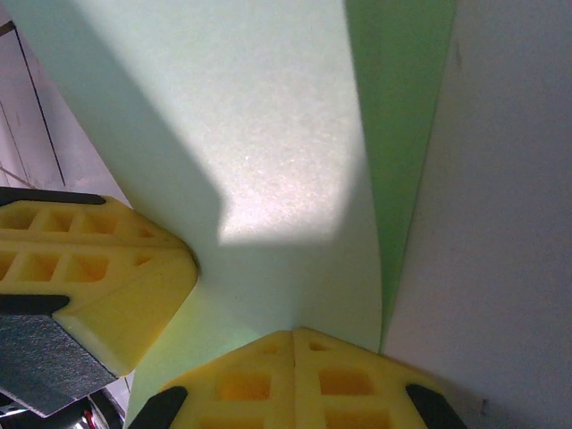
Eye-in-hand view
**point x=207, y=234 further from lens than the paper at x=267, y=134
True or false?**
True.

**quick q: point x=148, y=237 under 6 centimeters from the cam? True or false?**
False.

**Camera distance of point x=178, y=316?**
14.3 centimeters.

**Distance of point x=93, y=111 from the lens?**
12.5 centimeters.

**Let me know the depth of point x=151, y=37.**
9.0 centimeters.

